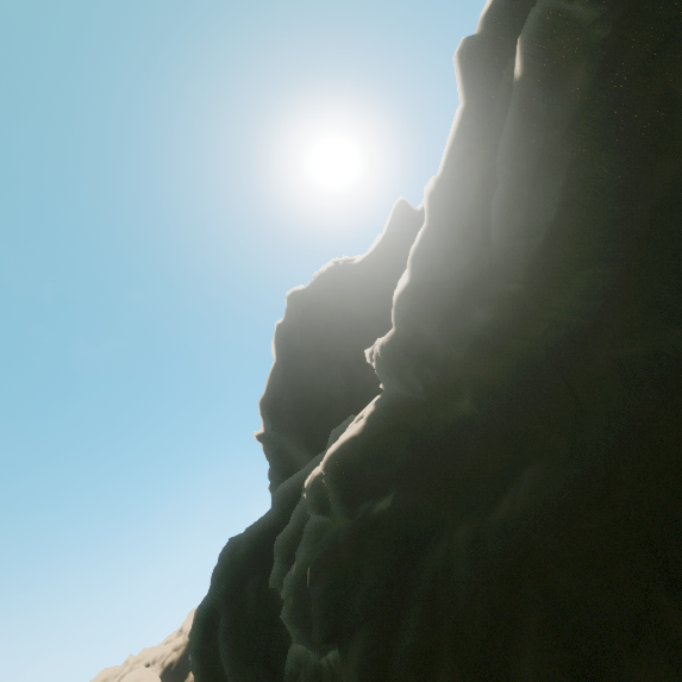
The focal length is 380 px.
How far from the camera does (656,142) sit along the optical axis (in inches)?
197

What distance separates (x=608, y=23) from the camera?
522cm

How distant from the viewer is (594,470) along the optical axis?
23.3ft

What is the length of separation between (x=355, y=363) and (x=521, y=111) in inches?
1348

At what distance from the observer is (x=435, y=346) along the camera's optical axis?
9502 mm

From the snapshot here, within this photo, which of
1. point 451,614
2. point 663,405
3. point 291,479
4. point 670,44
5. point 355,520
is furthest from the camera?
point 291,479

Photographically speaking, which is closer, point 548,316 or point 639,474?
point 639,474

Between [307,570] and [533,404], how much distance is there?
777 centimetres

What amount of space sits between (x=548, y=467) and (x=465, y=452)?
78.2 inches

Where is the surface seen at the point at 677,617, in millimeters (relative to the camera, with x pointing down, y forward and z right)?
(3694, 5075, 4497)

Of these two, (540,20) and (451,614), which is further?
(451,614)

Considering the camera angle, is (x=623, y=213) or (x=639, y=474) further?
(x=639, y=474)

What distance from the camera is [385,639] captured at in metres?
7.81

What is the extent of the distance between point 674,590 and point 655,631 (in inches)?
24.6

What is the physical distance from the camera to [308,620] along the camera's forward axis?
9.89 metres

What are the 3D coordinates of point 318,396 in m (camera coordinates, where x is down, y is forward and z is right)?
(5.95, 40.02, -2.39)

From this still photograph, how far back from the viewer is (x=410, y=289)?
31.2 feet

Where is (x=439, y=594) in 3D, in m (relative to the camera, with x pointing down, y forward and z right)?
(5.23, 7.76, 2.03)

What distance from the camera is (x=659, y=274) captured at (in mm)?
5690

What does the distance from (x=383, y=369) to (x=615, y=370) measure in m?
5.48

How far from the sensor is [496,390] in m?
9.59

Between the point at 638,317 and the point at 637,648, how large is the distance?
4.71m

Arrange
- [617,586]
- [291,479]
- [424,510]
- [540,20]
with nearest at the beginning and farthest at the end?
1. [540,20]
2. [617,586]
3. [424,510]
4. [291,479]
